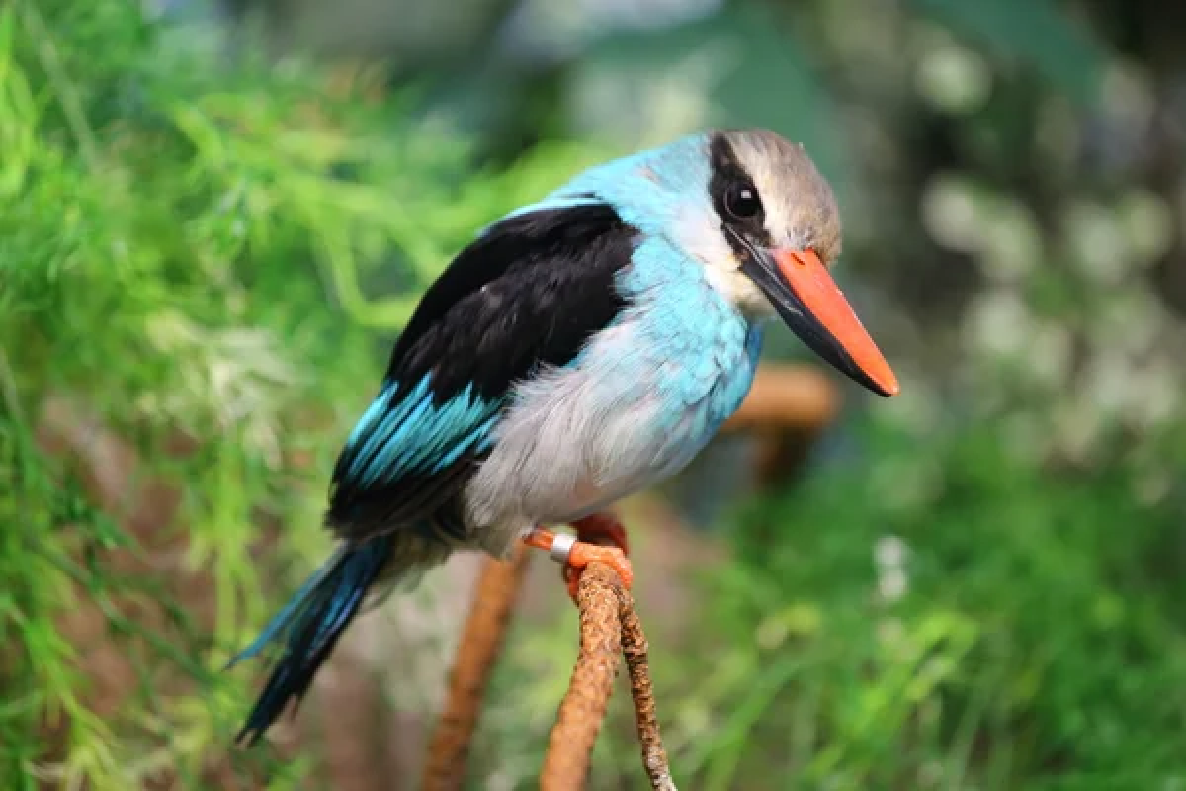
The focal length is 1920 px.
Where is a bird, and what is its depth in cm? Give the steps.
Position in the image: (570, 372)
Edges: (232, 663), (813, 171)
Size in pixels = sqrt((813 - 232)^2 + (663 - 171)^2) = 761 px
True size ≈ 18.0 cm
Distance = focal length * true size / size in pixels = 1920 * 18.0 / 761 = 45.4 cm
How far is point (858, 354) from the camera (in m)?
0.429
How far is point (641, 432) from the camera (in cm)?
43.9
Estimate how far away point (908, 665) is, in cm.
53.8
